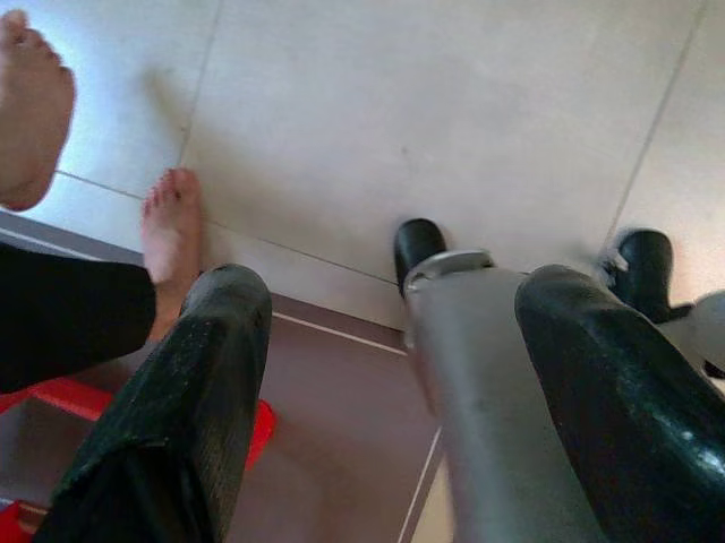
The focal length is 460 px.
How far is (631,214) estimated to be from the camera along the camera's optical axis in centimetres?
59.0

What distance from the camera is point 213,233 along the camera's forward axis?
67.0 centimetres

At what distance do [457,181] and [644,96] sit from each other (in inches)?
9.73

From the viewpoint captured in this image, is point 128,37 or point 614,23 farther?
point 128,37

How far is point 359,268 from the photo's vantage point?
0.651 m

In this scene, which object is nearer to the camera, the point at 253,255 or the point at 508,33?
the point at 508,33

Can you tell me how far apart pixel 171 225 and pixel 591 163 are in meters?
0.562

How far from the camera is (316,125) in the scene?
628 millimetres

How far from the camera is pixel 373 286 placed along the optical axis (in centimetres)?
65.1

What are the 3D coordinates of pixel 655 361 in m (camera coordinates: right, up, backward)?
(0.038, -0.012, -0.061)

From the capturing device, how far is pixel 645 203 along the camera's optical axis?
586mm

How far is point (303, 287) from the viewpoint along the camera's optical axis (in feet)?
2.187

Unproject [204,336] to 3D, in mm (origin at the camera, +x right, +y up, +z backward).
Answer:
(-24, -10, -68)

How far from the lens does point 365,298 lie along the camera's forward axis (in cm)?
65.5

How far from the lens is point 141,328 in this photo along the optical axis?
518mm

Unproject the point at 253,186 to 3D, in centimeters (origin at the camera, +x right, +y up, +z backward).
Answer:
(-16.0, 11.6, -65.2)

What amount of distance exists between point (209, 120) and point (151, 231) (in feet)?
0.571

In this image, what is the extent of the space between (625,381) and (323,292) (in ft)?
1.995

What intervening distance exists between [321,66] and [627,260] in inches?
18.69

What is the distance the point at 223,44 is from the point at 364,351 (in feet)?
1.535
